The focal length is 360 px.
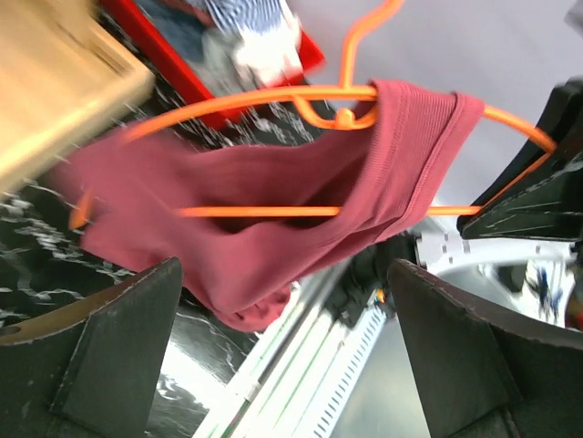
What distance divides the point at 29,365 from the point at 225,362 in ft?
1.536

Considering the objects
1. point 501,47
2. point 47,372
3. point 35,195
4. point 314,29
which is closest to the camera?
point 47,372

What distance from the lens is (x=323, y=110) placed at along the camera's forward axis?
75.7 centimetres

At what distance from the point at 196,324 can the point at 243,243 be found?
9.76 inches

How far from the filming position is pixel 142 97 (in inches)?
22.43

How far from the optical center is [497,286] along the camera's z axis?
0.839 m

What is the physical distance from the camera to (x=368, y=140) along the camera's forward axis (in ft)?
0.751

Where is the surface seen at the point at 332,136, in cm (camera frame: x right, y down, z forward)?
(2.7, -5.8, 23.9)

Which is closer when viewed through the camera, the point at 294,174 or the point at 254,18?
the point at 294,174

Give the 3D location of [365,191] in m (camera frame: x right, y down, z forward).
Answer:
(0.048, -0.021, 0.235)

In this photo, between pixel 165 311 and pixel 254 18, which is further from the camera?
pixel 254 18

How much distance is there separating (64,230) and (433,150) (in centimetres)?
45.4

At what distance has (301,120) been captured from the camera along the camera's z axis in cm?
71.8

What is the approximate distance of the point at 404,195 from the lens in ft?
0.797

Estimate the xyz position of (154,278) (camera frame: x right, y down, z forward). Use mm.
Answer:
(-47, 19, 121)

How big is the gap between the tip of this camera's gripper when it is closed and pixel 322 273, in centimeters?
48.4

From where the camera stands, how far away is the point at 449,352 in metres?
0.099

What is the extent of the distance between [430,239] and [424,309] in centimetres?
43.6

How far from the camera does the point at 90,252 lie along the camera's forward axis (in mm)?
455

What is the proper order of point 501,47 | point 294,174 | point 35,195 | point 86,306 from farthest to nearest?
point 501,47 > point 35,195 > point 294,174 > point 86,306

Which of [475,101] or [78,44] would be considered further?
[78,44]

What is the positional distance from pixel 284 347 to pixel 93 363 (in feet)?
1.619

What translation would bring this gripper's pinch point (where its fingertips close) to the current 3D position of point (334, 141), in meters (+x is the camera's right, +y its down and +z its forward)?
(0.030, -0.074, 0.091)

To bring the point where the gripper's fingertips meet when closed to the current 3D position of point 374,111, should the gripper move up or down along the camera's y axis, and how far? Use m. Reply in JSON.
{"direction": "up", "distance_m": 0.087}

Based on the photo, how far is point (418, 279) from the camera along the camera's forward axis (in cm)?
12.2

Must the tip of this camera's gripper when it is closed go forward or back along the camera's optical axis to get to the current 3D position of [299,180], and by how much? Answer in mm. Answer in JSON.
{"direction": "forward", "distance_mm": 113}

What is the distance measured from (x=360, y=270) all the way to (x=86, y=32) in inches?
22.23
